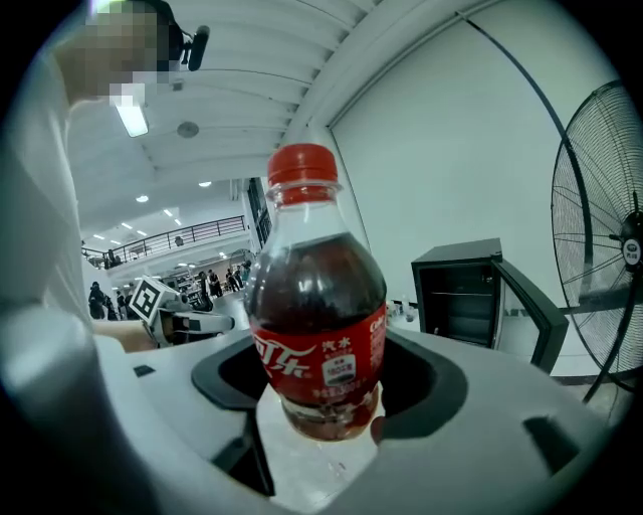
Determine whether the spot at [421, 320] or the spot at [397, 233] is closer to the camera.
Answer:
spot at [421, 320]
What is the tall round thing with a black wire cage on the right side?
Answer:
An electric fan
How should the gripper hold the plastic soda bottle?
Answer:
Grip it gently around the body and keep it upright so it isn't crushed or shaken.
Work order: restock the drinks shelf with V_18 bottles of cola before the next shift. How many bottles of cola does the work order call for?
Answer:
V_18 bottles
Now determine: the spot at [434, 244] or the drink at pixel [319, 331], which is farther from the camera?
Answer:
spot at [434, 244]
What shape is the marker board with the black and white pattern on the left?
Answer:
It is flat and square, and it is tilted at an angle.
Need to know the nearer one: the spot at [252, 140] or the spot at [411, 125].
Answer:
spot at [411, 125]
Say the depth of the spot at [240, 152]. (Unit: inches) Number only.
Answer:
72.3
